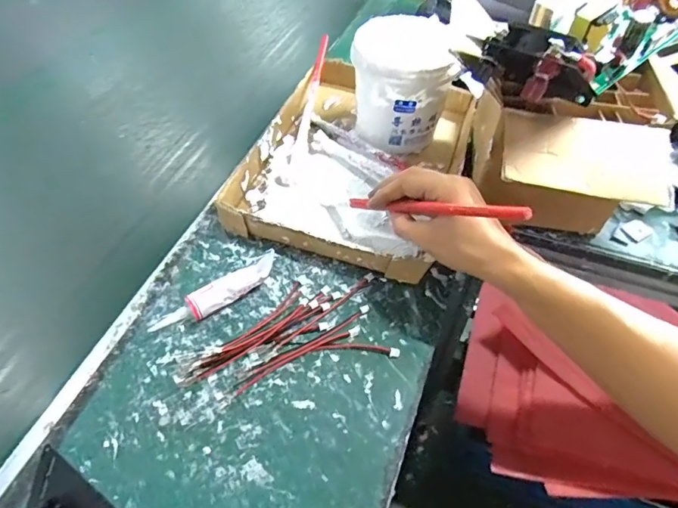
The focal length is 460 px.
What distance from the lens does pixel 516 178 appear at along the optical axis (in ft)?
1.226

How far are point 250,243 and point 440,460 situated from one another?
0.850 m

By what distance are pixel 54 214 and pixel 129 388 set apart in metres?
1.390

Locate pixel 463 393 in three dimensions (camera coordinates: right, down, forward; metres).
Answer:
(0.244, 0.274, 0.899)

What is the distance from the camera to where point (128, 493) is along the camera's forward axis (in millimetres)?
347

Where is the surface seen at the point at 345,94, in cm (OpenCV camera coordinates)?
(0.9, -22.7, 65.0)

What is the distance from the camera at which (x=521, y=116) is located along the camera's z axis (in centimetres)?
39.5

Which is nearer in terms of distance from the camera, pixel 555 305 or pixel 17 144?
pixel 555 305

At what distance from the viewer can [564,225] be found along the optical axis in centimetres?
49.6

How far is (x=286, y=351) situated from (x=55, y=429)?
0.197 m

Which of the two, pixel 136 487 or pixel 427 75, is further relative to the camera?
pixel 427 75

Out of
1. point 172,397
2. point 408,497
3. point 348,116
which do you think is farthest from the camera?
point 408,497

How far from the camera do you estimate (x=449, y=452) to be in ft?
3.569

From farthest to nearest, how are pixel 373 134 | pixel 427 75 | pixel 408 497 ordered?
pixel 408 497
pixel 373 134
pixel 427 75

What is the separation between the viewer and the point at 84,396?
1.287 feet

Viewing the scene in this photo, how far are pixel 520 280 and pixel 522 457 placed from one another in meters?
0.542

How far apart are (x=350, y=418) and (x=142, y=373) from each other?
186 mm

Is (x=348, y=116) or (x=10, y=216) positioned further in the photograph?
(x=10, y=216)

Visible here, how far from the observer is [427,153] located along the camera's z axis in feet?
1.927

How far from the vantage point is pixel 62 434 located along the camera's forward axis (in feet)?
1.224

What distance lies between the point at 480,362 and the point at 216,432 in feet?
2.162

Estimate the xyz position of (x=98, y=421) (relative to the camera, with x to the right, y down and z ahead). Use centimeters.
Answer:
(-19.8, 13.8, 37.8)

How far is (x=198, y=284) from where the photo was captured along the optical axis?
18.21 inches
